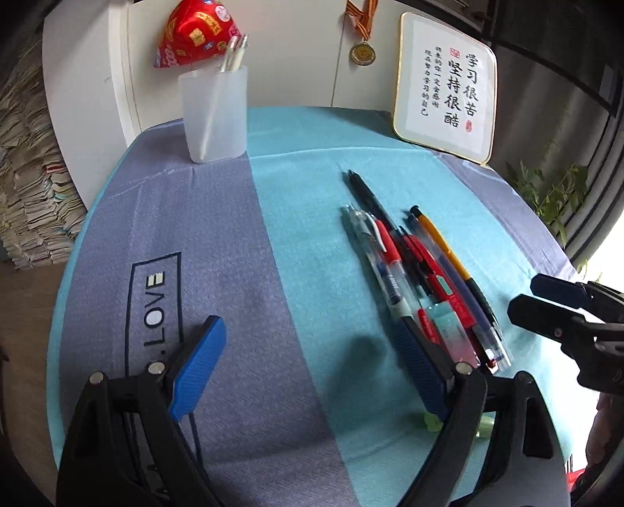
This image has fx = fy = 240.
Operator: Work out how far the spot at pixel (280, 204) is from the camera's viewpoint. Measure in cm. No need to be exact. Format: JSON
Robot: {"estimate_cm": 18}
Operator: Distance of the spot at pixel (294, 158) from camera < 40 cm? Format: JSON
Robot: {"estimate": true}
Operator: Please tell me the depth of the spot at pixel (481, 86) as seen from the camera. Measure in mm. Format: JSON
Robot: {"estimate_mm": 250}
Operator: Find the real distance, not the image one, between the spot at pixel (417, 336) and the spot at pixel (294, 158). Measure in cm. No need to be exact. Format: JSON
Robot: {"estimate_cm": 20}
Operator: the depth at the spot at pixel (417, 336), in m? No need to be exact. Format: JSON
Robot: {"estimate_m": 0.09}
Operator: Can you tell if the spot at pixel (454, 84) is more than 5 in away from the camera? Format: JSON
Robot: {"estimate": true}
